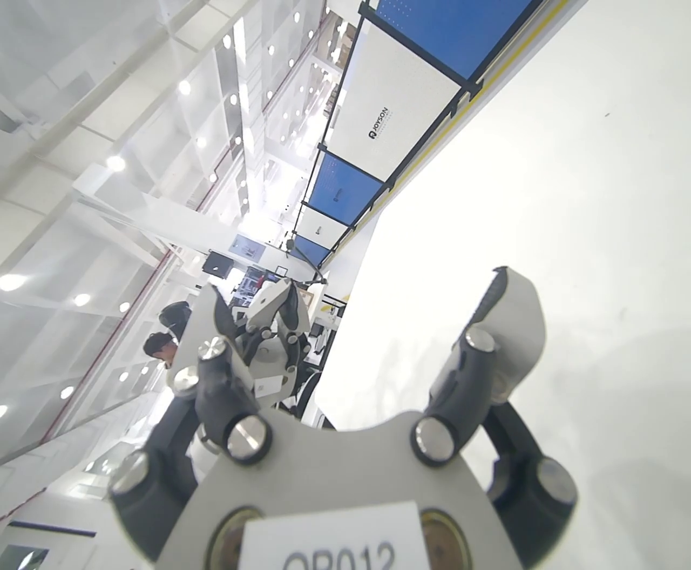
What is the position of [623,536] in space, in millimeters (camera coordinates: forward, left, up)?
(110, -122, -127)

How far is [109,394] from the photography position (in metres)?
3.881

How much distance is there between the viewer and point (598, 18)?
0.255m

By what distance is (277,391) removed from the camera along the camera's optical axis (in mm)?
227

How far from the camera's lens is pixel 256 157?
493.3 cm

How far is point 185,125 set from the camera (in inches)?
141.23

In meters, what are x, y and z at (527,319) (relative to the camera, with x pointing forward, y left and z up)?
(0.077, -0.052, -0.017)

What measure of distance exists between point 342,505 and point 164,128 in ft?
15.394

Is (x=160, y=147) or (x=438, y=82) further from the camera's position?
(x=160, y=147)

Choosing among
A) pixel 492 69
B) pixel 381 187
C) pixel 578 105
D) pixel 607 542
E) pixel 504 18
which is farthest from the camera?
pixel 381 187

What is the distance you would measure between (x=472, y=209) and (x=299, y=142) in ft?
19.099

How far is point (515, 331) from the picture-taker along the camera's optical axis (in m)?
0.076

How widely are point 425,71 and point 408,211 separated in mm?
1654

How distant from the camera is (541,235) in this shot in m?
0.217

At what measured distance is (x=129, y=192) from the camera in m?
2.760

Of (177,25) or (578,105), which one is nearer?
(578,105)

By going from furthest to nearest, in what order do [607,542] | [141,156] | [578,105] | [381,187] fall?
[141,156]
[381,187]
[578,105]
[607,542]

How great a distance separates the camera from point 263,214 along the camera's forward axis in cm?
525.8

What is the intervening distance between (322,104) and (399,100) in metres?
4.362

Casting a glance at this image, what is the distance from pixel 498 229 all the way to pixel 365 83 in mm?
2041

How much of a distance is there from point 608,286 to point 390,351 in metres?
0.277

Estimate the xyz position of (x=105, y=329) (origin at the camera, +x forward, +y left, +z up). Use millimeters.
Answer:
(3823, 4112, -996)

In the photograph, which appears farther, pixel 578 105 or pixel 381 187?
pixel 381 187
